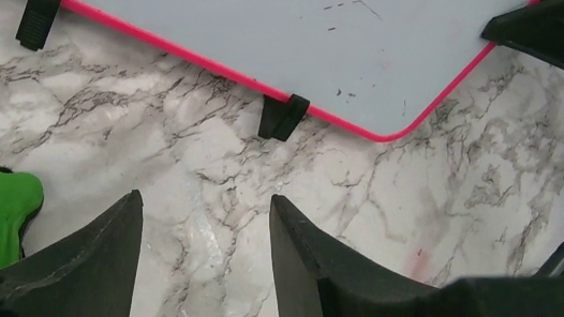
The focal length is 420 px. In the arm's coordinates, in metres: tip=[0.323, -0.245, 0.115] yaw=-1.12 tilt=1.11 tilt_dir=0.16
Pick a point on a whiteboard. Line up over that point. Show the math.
Whiteboard: pixel (349, 0)
Where the gripper would land: (125, 211)
Error right in the picture ≈ 0.098 m
Error up in the picture ≈ 0.115 m
Picture right, in the arm's axes = (cos(yaw), sin(yaw)) = (cos(-1.12), sin(-1.12)) = (0.436, -0.900)
Picture up, in the arm's axes = (-sin(yaw), cos(yaw)) = (0.900, 0.436)
Move = error right × picture right + error up × picture up = 0.098 × (0.436, -0.900) + 0.115 × (0.900, 0.436) = (0.146, -0.038) m
New position = tip + move = (0.323, -0.245) + (0.146, -0.038) = (0.469, -0.283) m
Distance to move = √(0.146² + (-0.038)²) = 0.151 m
Already lined up (within 0.02 m)? 0.151 ≥ 0.02, so no
